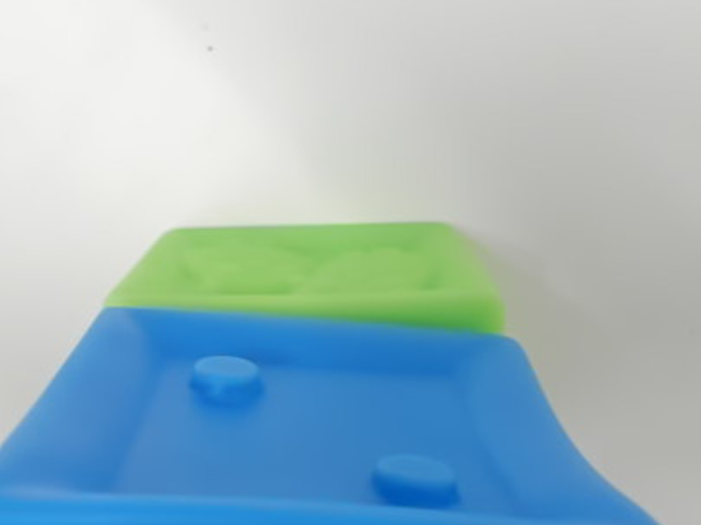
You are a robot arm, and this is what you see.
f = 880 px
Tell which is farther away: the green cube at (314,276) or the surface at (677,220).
Looks like the surface at (677,220).
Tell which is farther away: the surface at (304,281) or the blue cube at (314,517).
Looks like the surface at (304,281).
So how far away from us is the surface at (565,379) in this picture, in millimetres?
176mm from the camera.
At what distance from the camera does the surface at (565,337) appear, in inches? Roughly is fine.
The camera is 7in from the surface at (565,337).
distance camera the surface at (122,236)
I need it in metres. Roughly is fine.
The camera is 0.17m from the surface at (122,236).
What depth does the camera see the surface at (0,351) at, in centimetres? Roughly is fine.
Roughly 17cm.
